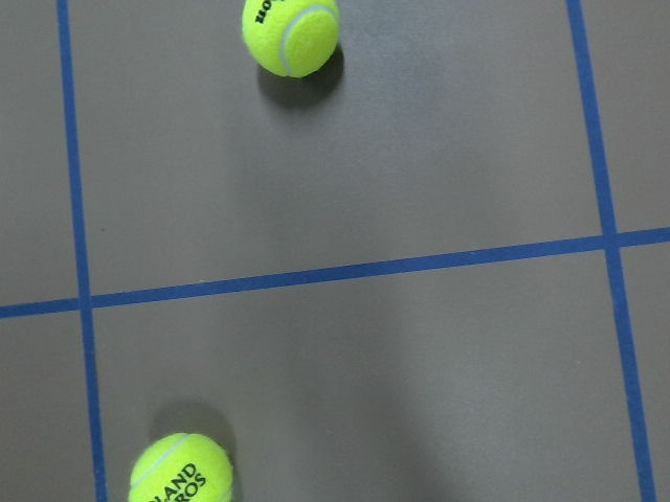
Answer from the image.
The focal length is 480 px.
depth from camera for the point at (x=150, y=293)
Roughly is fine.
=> I'd say 386 millimetres.
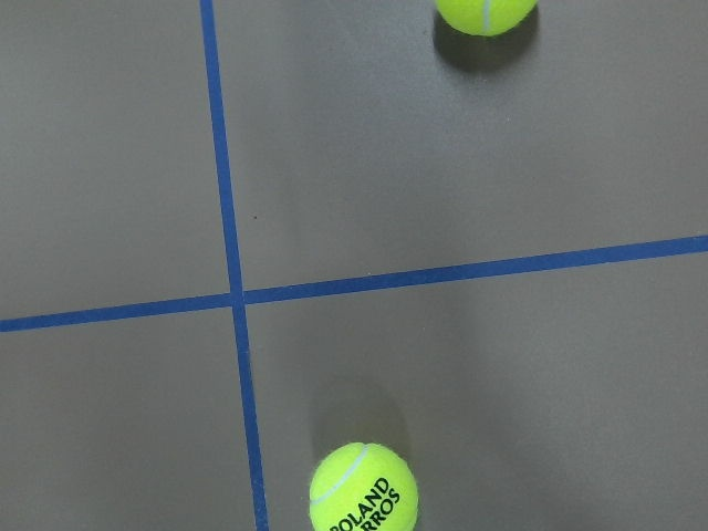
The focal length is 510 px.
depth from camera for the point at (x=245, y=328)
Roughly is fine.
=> I'd say 377 millimetres.
